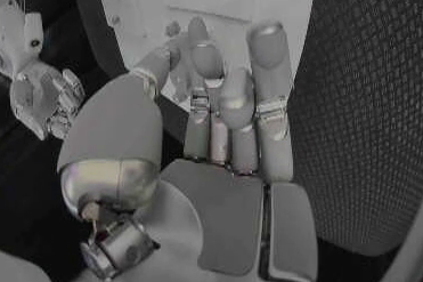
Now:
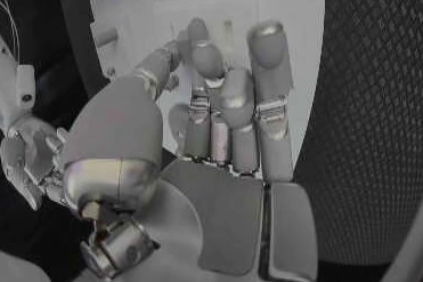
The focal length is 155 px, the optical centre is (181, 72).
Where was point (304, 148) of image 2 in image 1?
[292, 106]
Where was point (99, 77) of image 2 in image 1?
[104, 25]
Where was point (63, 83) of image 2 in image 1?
[67, 35]
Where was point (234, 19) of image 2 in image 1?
out of view
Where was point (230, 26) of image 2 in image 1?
out of view
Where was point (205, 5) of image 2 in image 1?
out of view
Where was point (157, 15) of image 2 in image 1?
out of view
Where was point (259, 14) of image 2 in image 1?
out of view
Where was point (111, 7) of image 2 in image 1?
out of view
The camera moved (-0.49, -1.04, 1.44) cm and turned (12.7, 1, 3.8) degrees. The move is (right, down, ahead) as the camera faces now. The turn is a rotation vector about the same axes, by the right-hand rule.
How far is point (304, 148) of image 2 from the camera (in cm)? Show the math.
Same point in image 1: (292, 106)
Lens distortion: too large to triangulate
Depth by eye ~ 12.2 cm
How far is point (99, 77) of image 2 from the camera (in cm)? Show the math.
Same point in image 1: (104, 25)
Lens distortion: too large to triangulate
Depth by eye ~ 43.0 cm
